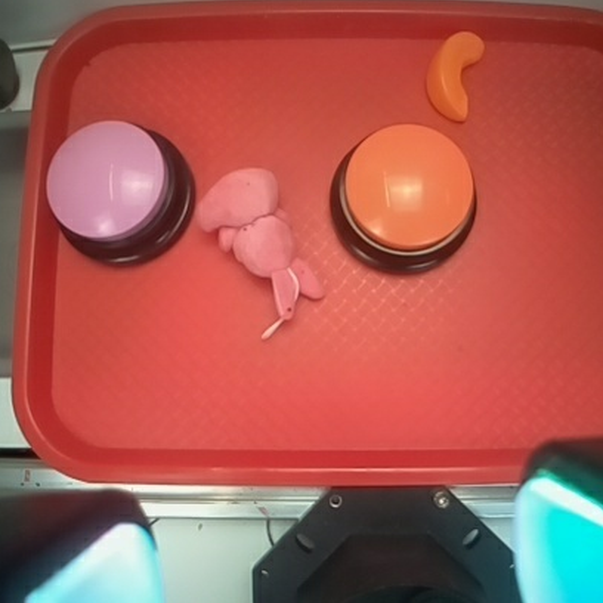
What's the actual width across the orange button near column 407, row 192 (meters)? 0.07
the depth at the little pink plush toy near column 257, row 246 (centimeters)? 26
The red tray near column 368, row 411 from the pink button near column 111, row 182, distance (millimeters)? 194
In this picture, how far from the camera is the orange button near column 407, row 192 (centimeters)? 27
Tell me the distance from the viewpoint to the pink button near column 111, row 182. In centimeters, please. 27
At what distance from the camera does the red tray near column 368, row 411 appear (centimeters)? 29
